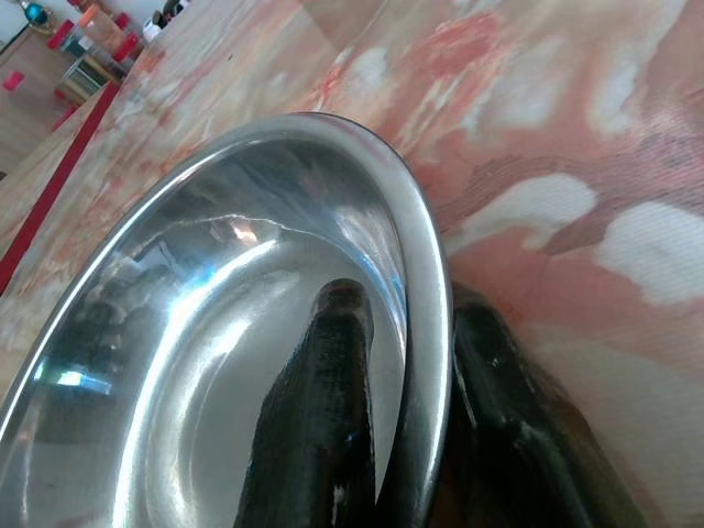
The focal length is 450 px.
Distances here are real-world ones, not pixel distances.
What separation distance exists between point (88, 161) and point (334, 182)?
21.44 inches

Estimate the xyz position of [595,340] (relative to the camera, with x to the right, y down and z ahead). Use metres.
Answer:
(0.054, 0.017, 0.096)

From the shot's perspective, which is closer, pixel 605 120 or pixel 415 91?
pixel 605 120

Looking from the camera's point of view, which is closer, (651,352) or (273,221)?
(651,352)

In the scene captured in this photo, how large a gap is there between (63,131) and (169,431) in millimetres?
888

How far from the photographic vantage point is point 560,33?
15.3 centimetres

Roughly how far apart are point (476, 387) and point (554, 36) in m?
0.141

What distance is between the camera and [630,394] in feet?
0.287

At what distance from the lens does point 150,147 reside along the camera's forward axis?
401 mm

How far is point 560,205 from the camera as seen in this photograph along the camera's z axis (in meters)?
0.119

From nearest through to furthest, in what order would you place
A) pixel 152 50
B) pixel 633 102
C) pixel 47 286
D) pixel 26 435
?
pixel 633 102 < pixel 26 435 < pixel 47 286 < pixel 152 50

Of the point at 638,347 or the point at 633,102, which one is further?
the point at 633,102

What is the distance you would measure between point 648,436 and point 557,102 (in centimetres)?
10.0

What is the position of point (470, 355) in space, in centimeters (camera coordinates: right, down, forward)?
(2.0, 1.6, 7.3)

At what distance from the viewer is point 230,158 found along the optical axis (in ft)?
0.503

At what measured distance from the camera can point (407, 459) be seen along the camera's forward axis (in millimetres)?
63

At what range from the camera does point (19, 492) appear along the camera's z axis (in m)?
0.147

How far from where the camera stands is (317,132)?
0.125 m

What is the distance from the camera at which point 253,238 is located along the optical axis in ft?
0.572

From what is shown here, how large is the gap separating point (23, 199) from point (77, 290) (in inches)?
26.98

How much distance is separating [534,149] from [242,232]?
0.109m

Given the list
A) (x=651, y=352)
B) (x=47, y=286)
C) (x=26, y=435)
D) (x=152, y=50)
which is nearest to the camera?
(x=651, y=352)

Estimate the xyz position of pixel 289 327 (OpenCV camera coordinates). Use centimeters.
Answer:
(-2.2, 2.4, 15.8)
